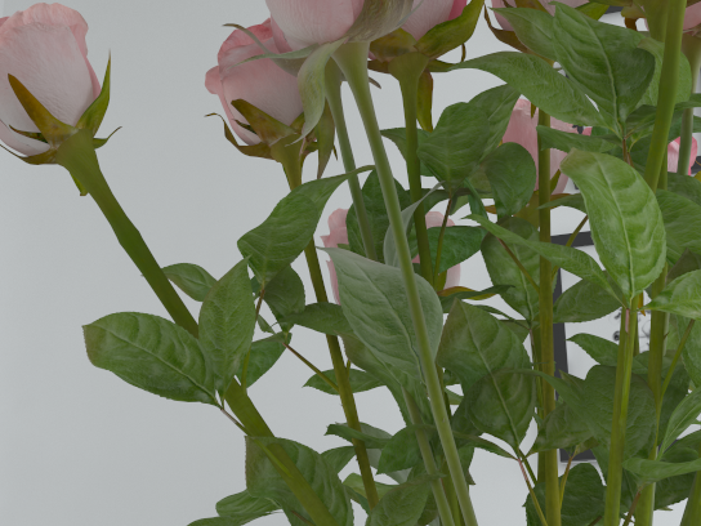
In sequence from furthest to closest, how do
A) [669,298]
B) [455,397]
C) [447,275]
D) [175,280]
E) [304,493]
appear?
[447,275] → [455,397] → [175,280] → [304,493] → [669,298]

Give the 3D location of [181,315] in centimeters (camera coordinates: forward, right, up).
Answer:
(43, -6, -2)

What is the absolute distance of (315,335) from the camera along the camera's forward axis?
5.32ft

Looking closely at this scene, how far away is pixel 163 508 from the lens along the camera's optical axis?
160 centimetres

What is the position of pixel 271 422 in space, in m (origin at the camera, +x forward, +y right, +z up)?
(1.60, -0.11, -0.22)

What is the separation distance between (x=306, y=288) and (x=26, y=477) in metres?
0.51

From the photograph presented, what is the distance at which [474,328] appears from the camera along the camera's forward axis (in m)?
0.42

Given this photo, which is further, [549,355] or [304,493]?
[549,355]

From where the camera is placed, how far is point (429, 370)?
1.22ft

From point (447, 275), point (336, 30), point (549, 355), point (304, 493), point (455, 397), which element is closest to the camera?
point (336, 30)

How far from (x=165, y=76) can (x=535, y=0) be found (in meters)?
1.42

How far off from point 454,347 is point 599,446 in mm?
111

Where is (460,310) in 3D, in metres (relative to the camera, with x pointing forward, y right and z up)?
(0.41, 0.04, -0.02)

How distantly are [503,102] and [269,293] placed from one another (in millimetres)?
125

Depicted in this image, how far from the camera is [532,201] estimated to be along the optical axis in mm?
583

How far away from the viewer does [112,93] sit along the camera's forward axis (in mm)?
1874

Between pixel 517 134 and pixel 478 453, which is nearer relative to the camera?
pixel 517 134

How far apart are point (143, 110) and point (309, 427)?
0.61 metres

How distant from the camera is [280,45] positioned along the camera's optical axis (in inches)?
19.1

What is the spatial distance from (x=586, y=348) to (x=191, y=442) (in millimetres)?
1254

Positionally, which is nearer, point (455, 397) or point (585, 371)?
point (455, 397)

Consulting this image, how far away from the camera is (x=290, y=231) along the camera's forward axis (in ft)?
1.38

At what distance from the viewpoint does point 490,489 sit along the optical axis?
4.84 ft
